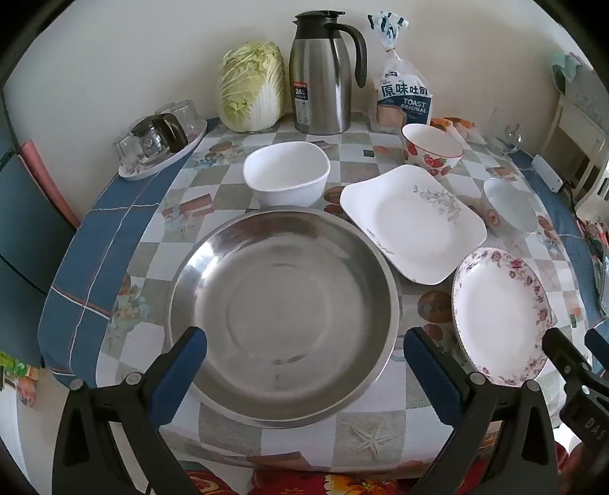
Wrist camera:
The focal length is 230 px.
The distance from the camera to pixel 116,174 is 470 mm.
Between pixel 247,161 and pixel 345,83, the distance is 275 mm.
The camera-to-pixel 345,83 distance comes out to 357 mm.
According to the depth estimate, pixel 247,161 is 292 mm from the camera.
